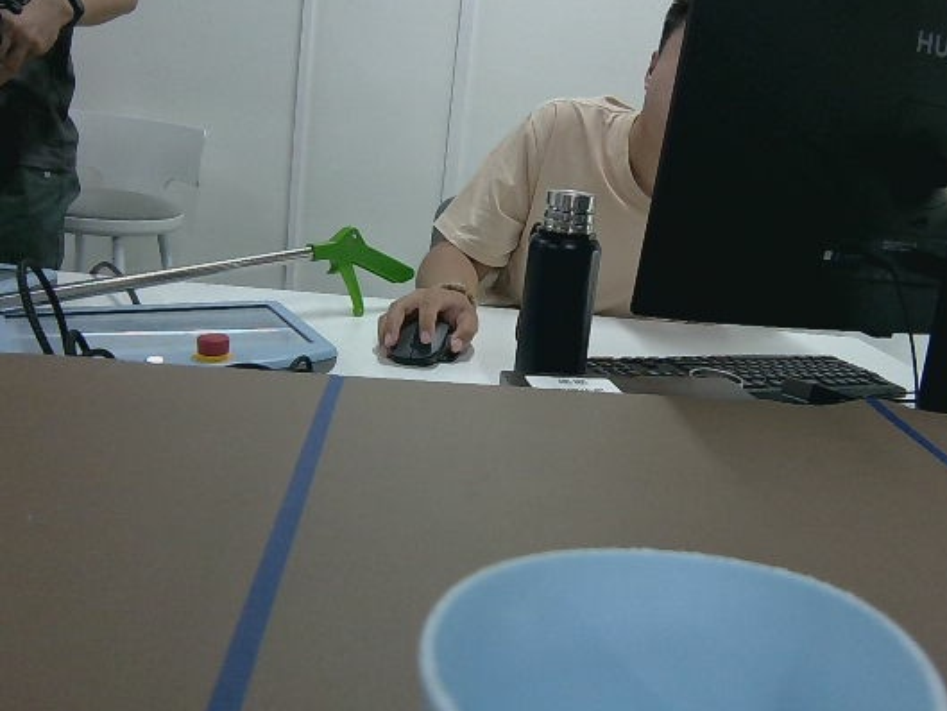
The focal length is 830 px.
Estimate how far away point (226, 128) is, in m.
2.172
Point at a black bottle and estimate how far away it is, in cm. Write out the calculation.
Location: (555, 319)
Edge pixels: (525, 278), (594, 287)
Size in pixels = √((594 − 525)² + (287 − 278)²) = 70 px
Real size ≈ 6.5 cm
Distance from the camera = focal length × real size / size in pixels = 830 × 6.5 / 70 = 77.1 cm
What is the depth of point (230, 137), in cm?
217.8
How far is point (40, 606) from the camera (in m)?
0.287
